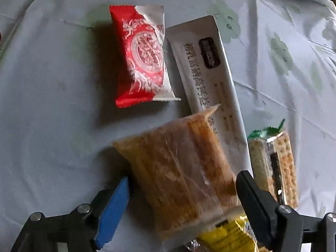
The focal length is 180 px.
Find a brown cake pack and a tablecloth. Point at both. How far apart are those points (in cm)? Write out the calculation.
Brown cake pack: pixel (180, 174), depth ≈ 10.2 cm
Tablecloth: pixel (42, 95), depth ≈ 10.1 cm
Offset across the image ≈ 11.3 cm
Depth offset = 10.2 - 10.1 = 0.1 cm
Distance = √(offset across the image² + depth offset²) = √(11.3² + 0.1²) = 11.3 cm
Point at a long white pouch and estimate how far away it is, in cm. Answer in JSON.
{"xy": [206, 71], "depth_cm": 12.9}
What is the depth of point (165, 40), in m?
0.138
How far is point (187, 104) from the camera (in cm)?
14.1
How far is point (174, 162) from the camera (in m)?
0.102
